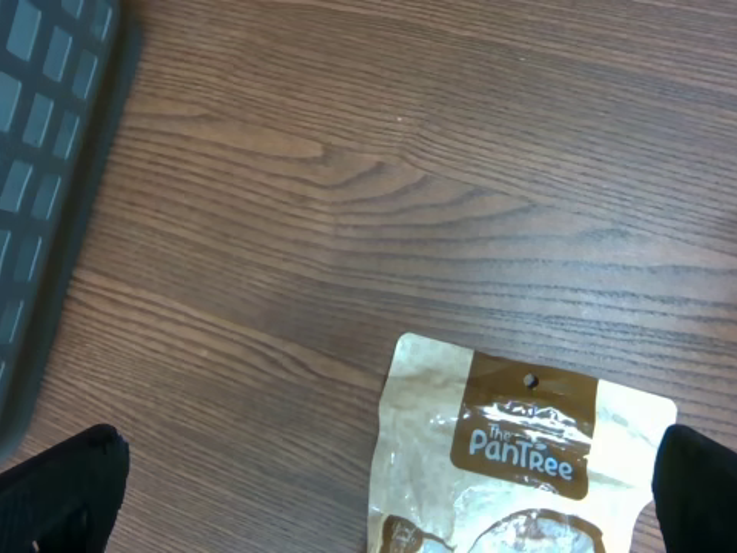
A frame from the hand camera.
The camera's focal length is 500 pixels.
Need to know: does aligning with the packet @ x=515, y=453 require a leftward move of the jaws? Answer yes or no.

No

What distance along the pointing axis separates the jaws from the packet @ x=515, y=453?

Roughly 12.6 centimetres

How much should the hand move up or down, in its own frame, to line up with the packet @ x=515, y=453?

12.9 centimetres down

